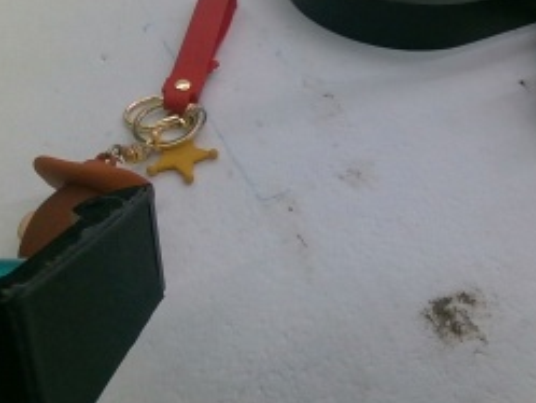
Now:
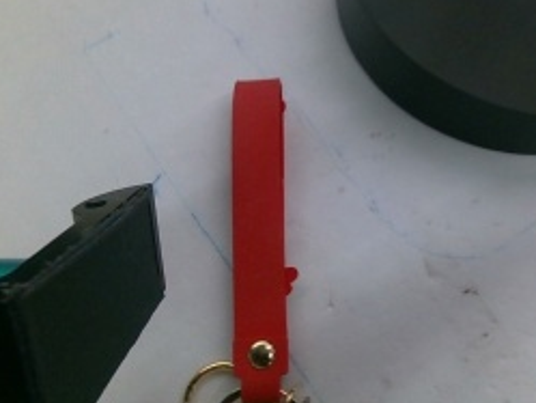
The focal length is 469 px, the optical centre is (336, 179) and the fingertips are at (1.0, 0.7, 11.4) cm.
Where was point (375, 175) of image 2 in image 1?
[283, 42]
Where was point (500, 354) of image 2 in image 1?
[339, 124]
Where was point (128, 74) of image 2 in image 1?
out of view
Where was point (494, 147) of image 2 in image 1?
[368, 41]
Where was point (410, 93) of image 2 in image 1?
[318, 8]
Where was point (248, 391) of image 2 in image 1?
[169, 99]
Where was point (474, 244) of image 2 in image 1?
[338, 78]
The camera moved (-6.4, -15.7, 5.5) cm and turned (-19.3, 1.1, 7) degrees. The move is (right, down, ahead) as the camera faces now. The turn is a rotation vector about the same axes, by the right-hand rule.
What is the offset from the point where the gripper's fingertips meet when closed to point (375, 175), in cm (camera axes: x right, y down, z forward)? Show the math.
Match in image 1: (283, 42)
Lens distortion: small
With the camera's turn undone = (283, 42) rotated by (19.3, -1.1, -7) degrees = (233, -147)
Parallax in y = -147 - 175 = -322 px
Pixels from centre = -147 - 179 = -326 px
Depth = (focal length × move down - pixels from centre × move ahead) / parallax = (469 × (-15.7) - (-326) × 5.5) / (-322) = (-7363.3 - (-1793)) / (-322) = -5570.3 / (-322) = 17.3 cm
Right of the camera = (x - centre x) × depth / focal length = (375 - 336) × 17.3 / 469 = 1.4 cm
Down from the camera = (y - centre y) × depth / focal length = (175 - 179) × 17.3 / 469 = -0.1 cm
Offset = (right, down, depth) - fingertips = (1.4, -0.1, 17.3) - (1.0, 0.7, 11.4) = (0.4, -0.8, 5.9) cm
Would closing now pinch that exact spot? no
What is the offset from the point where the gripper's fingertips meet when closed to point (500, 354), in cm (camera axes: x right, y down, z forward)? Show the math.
Match in image 1: (339, 124)
Lens distortion: small
With the camera's turn undone = (339, 124) rotated by (19.3, -1.1, -7) degrees = (312, -49)
Parallax in y = -49 - 354 = -403 px
Pixels from centre = -49 - 179 = -228 px
Depth = (focal length × move down - pixels from centre × move ahead) / parallax = (469 × (-15.7) - (-228) × 5.5) / (-403) = (-7363.3 - (-1254)) / (-403) = -6109.3 / (-403) = 15.2 cm
Right of the camera = (x - centre x) × depth / focal length = (500 - 336) × 15.2 / 469 = 5.3 cm
Down from the camera = (y - centre y) × depth / focal length = (354 - 179) × 15.2 / 469 = 5.7 cm
Offset = (right, down, depth) - fingertips = (5.3, 5.7, 15.2) - (1.0, 0.7, 11.4) = (4.3, 5.0, 3.8) cm
Would closing now pinch that exact spot? no
